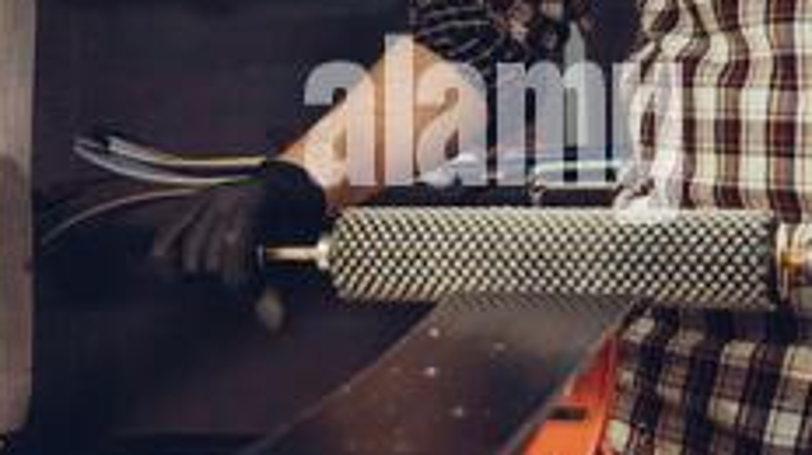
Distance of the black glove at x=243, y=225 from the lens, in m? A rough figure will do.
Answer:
1.4 m.
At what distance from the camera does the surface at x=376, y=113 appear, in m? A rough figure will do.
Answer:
1.6 m.
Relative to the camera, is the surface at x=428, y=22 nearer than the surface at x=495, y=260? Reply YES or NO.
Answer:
NO.
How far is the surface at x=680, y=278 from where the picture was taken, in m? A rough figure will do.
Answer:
1.2 m.
